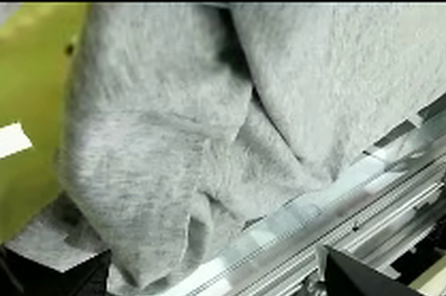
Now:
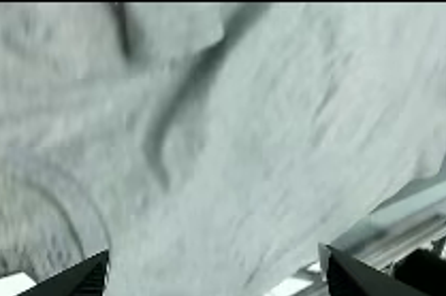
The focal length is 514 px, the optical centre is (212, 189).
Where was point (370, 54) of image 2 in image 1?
out of view
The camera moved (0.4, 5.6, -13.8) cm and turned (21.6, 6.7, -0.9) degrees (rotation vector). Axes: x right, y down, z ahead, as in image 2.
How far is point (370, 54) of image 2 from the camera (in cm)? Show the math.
Match in image 1: out of view, so can't triangulate
Depth ≈ 46.3 cm
